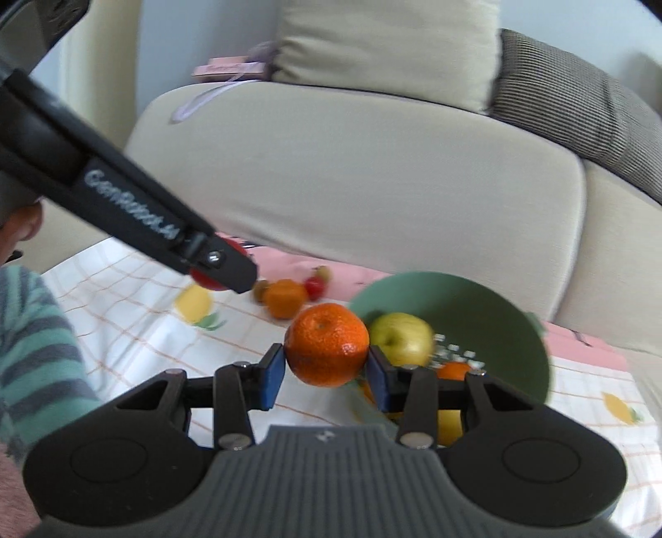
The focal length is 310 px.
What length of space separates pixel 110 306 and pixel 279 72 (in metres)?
0.524

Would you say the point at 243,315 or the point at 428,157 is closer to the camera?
the point at 243,315

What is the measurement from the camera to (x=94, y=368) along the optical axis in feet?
0.821

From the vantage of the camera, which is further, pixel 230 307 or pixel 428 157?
pixel 428 157

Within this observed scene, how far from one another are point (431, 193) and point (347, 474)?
0.455 meters

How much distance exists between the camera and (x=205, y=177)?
21.18 inches

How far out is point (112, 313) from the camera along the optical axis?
318mm

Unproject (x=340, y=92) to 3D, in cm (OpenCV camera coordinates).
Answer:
(1.8, -32.0, 46.6)

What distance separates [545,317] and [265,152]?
1.836 feet

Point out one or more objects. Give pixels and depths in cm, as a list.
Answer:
- mandarin (326, 350): 12.7 cm

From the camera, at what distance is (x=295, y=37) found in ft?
1.492

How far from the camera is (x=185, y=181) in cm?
55.5

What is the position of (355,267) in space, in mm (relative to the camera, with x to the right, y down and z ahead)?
(39, -17, 477)

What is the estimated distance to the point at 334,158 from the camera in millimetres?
469

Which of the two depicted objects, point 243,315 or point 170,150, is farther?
point 170,150

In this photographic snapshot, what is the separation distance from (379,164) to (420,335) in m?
0.290

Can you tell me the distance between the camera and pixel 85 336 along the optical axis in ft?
0.917

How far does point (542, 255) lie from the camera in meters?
0.412
